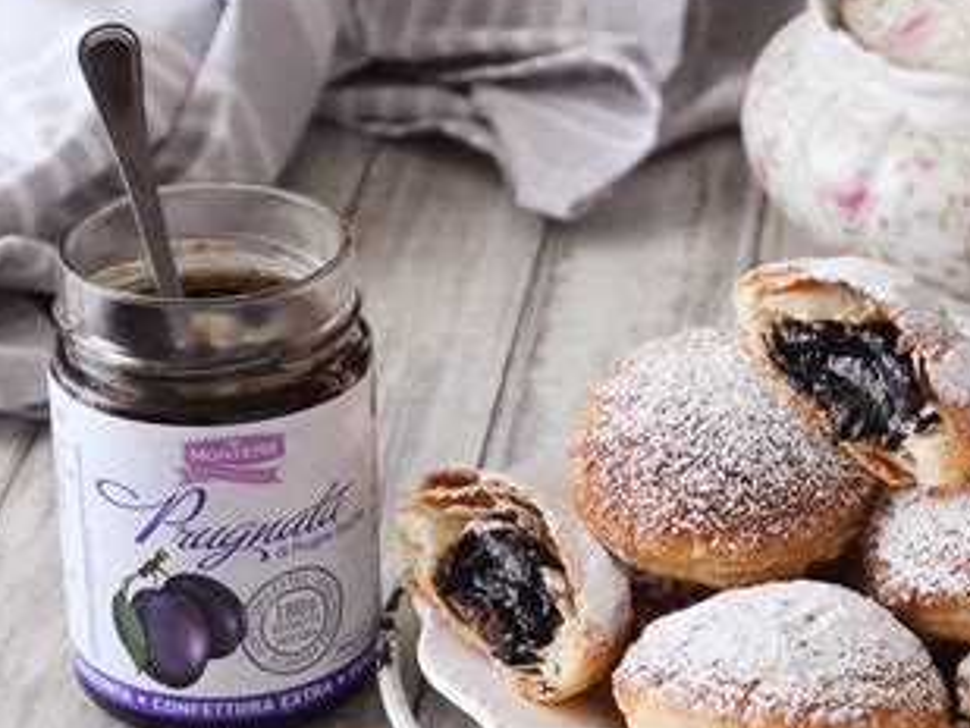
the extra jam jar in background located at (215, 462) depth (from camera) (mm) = 872
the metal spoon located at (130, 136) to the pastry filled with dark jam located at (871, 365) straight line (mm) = 182
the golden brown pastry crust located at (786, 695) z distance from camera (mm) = 827
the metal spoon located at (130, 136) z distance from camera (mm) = 873
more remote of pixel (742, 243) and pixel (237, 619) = pixel (742, 243)
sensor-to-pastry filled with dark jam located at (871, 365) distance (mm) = 886
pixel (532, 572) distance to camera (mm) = 881
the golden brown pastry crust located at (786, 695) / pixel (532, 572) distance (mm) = 84
